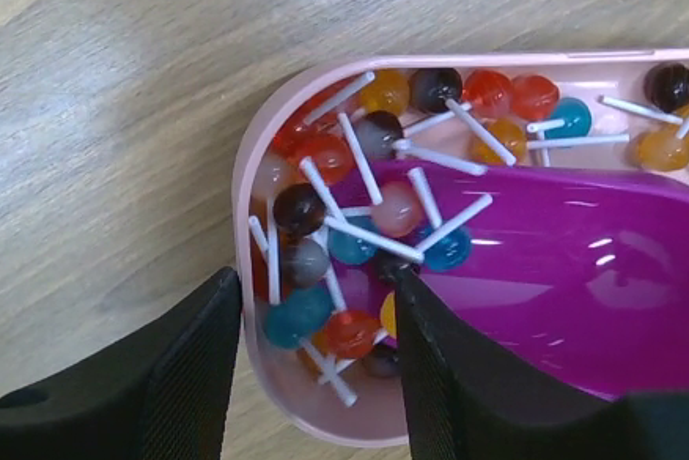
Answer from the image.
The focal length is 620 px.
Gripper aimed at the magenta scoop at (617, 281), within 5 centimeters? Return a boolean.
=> false
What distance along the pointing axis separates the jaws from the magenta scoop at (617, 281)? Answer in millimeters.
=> Approximately 7 millimeters.
